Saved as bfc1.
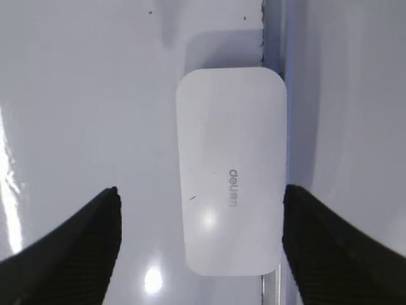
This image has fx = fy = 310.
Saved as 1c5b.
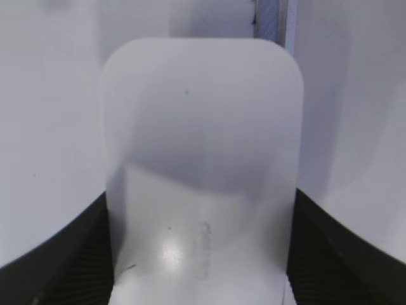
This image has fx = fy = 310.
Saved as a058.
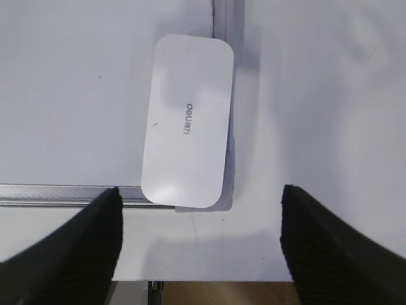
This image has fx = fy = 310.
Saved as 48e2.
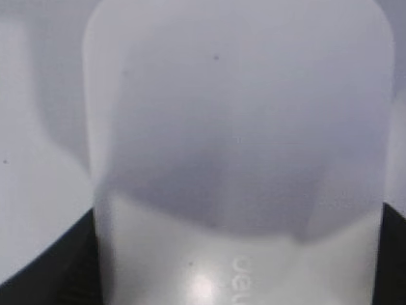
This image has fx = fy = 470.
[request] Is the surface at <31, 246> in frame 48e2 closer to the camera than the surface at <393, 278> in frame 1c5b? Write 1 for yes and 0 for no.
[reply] 0
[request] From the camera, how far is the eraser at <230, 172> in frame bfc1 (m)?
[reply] 0.181
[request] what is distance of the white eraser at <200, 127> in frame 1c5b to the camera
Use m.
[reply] 0.095
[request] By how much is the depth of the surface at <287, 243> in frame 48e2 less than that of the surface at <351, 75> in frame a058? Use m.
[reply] 0.189
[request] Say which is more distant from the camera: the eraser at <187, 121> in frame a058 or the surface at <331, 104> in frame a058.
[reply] surface at <331, 104> in frame a058
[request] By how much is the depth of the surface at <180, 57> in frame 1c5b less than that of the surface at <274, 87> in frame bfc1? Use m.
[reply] 0.079
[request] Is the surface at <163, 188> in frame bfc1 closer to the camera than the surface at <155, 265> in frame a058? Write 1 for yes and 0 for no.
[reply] 1
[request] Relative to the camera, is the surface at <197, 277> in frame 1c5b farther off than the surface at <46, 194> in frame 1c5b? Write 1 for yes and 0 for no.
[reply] 0
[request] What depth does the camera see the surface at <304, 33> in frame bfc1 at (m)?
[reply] 0.194
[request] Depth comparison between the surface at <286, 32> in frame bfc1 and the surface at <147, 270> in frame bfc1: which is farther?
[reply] surface at <147, 270> in frame bfc1
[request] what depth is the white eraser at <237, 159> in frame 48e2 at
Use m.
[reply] 0.097
